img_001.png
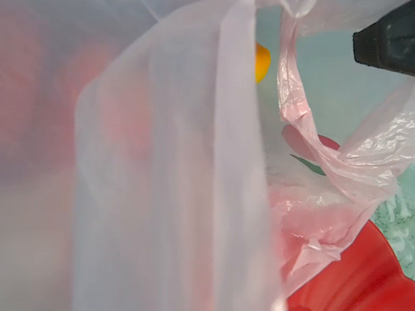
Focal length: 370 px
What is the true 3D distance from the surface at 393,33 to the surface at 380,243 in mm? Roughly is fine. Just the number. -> 209
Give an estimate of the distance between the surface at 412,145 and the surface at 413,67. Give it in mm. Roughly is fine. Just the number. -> 62
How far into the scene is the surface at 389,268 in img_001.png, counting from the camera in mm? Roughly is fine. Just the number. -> 276
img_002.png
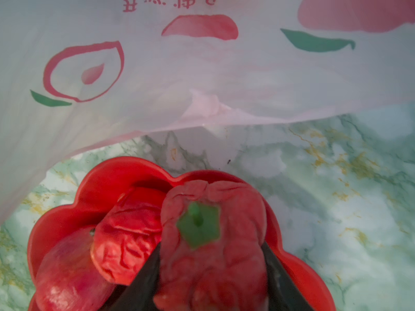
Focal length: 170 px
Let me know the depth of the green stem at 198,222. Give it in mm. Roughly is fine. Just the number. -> 81
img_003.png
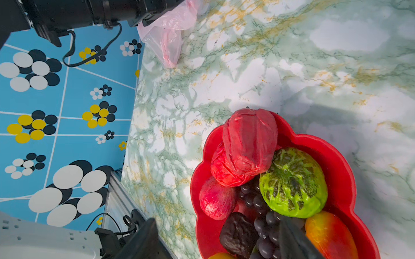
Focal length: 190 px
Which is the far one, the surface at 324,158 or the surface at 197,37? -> surface at 197,37
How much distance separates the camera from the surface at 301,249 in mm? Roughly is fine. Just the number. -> 70
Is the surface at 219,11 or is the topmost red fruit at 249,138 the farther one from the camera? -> surface at 219,11
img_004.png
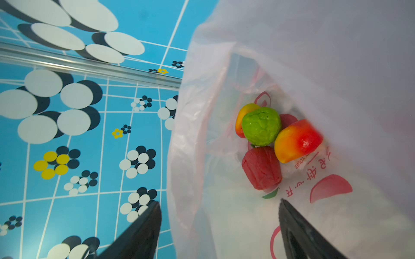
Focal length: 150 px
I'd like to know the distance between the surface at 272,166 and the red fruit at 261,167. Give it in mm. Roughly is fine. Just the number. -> 22
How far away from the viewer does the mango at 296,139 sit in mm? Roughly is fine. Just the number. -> 217
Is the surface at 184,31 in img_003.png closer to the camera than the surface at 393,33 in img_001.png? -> no
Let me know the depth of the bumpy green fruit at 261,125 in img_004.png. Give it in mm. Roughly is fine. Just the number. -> 263
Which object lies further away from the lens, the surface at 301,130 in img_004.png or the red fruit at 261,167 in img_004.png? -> red fruit at 261,167 in img_004.png
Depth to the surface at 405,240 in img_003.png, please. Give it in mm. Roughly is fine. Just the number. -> 188
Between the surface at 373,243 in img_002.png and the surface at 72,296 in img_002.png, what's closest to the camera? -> surface at 72,296 in img_002.png
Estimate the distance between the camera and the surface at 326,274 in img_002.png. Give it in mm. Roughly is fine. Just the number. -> 165
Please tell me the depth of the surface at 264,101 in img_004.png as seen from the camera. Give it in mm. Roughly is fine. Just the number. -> 331
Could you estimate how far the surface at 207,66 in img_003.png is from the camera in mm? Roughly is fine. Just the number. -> 398
